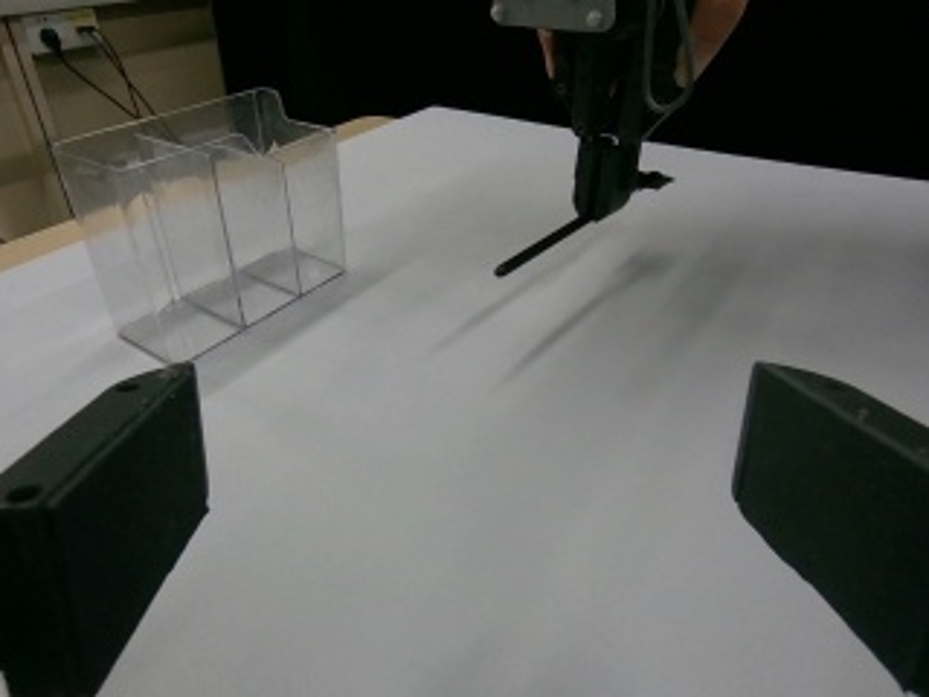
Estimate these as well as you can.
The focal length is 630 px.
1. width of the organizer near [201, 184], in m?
0.13 metres
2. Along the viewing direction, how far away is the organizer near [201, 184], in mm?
281 millimetres
